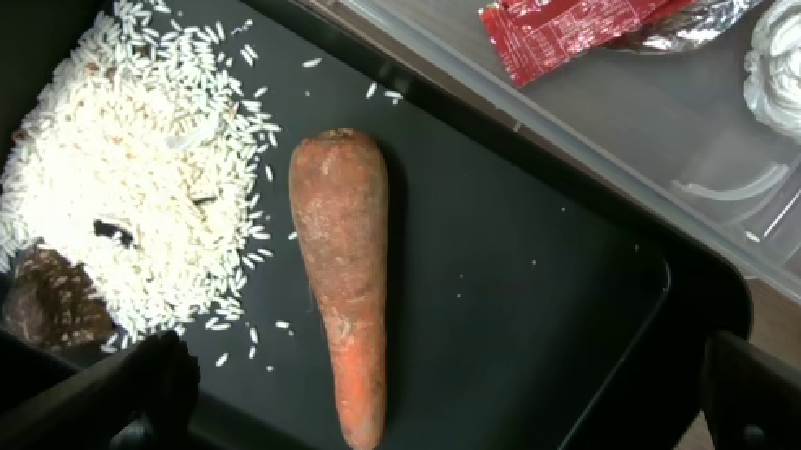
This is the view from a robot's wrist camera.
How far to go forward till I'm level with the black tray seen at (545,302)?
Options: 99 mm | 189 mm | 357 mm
99 mm
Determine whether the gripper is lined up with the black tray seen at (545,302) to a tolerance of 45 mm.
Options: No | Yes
No
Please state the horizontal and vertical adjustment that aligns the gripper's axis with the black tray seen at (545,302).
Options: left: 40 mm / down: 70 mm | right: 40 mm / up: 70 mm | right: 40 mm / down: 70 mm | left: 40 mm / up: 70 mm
right: 40 mm / down: 70 mm
